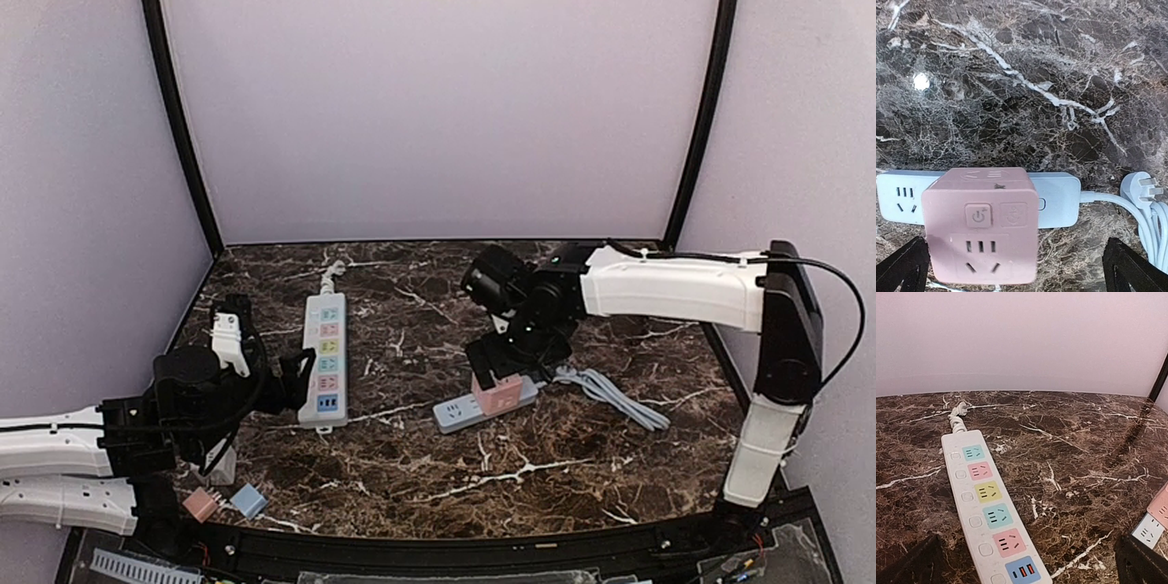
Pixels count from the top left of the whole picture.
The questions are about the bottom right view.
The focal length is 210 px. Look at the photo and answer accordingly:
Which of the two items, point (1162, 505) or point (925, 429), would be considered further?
point (925, 429)

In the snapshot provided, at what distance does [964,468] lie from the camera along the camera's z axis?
321 millimetres

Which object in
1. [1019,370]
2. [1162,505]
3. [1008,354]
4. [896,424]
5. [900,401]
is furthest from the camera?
[1019,370]

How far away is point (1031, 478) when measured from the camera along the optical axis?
0.36m

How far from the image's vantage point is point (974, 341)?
1.689 ft

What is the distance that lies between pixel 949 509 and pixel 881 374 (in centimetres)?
45.3

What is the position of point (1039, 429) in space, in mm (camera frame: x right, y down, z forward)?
(41, -19, 481)

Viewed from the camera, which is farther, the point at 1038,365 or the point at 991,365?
the point at 1038,365

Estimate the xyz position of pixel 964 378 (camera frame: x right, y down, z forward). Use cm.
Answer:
(-16.8, -17.2, 57.6)

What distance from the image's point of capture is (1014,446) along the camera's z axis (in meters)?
0.42

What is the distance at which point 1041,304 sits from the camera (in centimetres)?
49.0

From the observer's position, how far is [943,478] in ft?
1.09

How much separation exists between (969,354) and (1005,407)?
18.6 centimetres

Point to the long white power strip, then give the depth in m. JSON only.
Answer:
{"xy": [989, 517], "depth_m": 0.262}

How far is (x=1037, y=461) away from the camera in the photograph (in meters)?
0.40

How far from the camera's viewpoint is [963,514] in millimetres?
260

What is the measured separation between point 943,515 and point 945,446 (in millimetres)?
123

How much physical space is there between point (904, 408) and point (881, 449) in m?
0.15
